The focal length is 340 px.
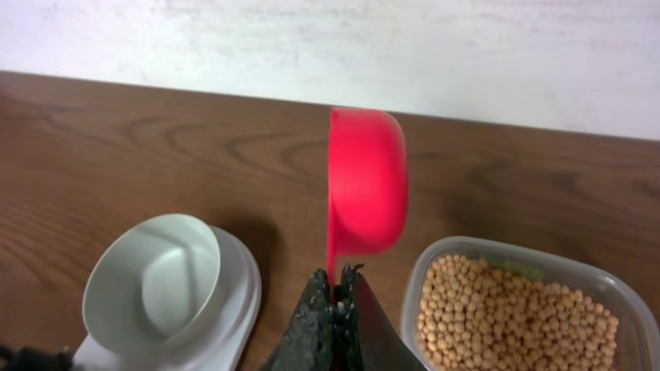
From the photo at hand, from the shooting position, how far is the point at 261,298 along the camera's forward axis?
1.129 feet

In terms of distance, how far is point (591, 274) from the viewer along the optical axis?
248mm

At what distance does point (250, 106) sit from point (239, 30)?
4.65 inches

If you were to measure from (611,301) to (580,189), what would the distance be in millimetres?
166

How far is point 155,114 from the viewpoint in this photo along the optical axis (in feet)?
1.821

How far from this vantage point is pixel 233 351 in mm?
296

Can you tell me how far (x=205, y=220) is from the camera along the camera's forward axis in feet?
1.358

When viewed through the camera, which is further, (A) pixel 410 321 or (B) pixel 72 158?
(B) pixel 72 158

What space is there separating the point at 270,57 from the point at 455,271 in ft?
1.203

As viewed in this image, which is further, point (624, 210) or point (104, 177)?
point (104, 177)

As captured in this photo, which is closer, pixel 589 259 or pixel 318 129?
pixel 589 259

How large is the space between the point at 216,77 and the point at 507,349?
1.700 ft

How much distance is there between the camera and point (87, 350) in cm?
31.4

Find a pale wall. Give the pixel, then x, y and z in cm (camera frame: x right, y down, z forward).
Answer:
(330, 41), at (0.5, -17.9, 42.0)

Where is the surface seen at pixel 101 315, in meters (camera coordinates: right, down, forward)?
(-0.190, 0.111, 0.279)

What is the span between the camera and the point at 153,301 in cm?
31.7

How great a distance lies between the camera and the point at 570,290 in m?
0.260

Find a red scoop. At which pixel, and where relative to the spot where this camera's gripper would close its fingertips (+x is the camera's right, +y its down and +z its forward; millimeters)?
[367, 180], offset (12, -36, 2)

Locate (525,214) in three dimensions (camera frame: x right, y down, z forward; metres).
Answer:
(0.214, 0.033, 0.359)
